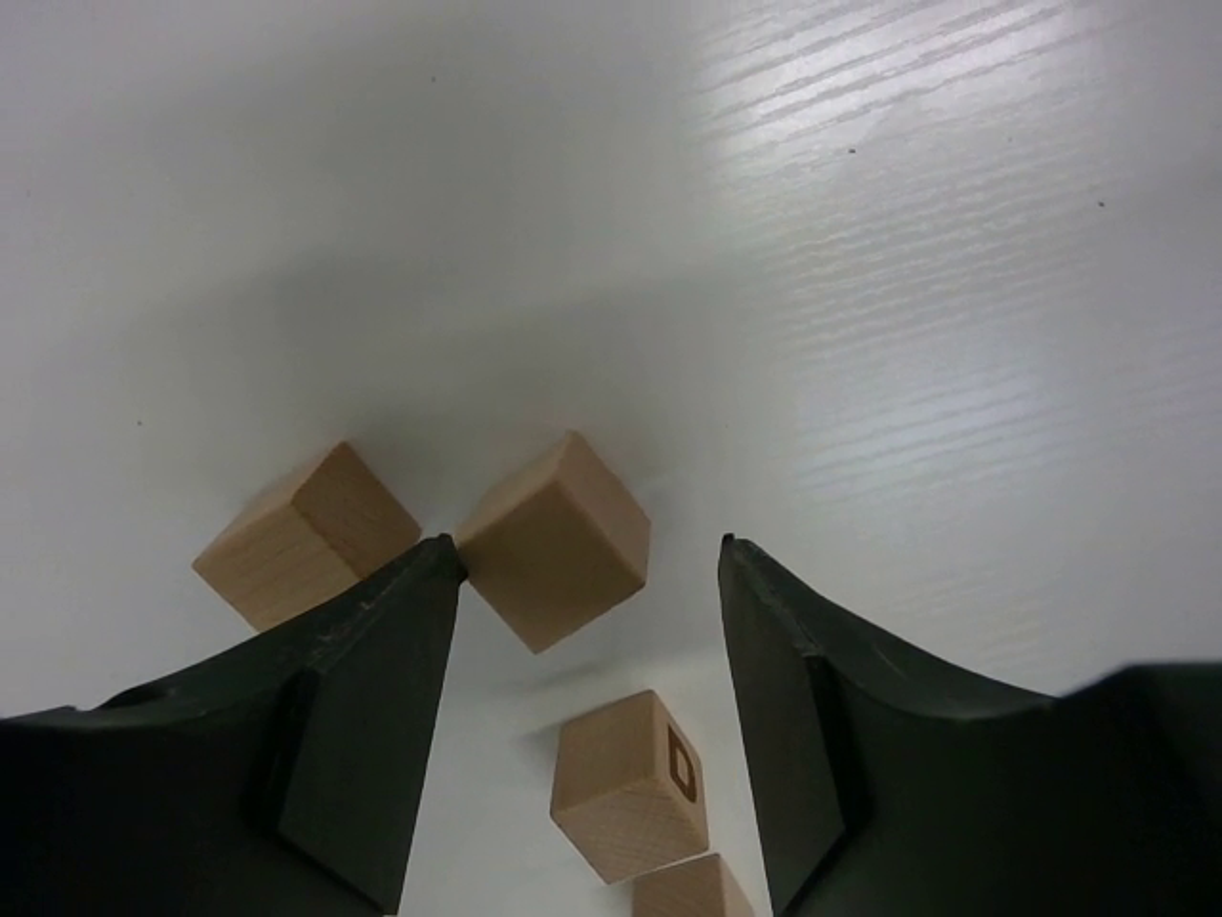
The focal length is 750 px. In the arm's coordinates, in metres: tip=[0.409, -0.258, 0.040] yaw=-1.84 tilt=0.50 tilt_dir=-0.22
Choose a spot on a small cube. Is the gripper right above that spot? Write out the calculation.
Small cube: pixel (554, 545)
Spot straight below the gripper: (584, 552)
Offset right in the image ≈ -0.005 m
Offset up in the image ≈ 0.007 m
Image right, in the arm's axes = (cos(yaw), sin(yaw)) = (cos(-1.84), sin(-1.84)) = (-0.266, -0.964)
Image up, in the arm's axes = (-sin(yaw), cos(yaw)) = (0.964, -0.266)
Move = offset right * image right + offset up * image up = -0.005 * (-0.266, -0.964) + 0.007 * (0.964, -0.266) = (0.008, 0.003) m
Target = tip + move = (0.409, -0.258) + (0.008, 0.003) = (0.417, -0.255) m
Distance to move = sqrt(0.008^2 + 0.003^2) = 0.009 m
Lined up (within 0.02 m)? 0.009 < 0.02, so yes
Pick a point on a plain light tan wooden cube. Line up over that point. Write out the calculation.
Plain light tan wooden cube: pixel (329, 524)
Spot straight below the gripper: (584, 552)
Offset right in the image ≈ -0.053 m
Offset up in the image ≈ 0.004 m
Image right, in the arm's axes = (cos(yaw), sin(yaw)) = (cos(-1.84), sin(-1.84)) = (-0.266, -0.964)
Image up, in the arm's axes = (-sin(yaw), cos(yaw)) = (0.964, -0.266)
Move = offset right * image right + offset up * image up = -0.053 * (-0.266, -0.964) + 0.004 * (0.964, -0.266) = (0.018, 0.050) m
Target = tip + move = (0.409, -0.258) + (0.018, 0.050) = (0.427, -0.208) m
Distance to move = sqrt(0.018^2 + 0.050^2) = 0.053 m
Lined up before moving (within 0.02 m)? 0.053 >= 0.02, so no
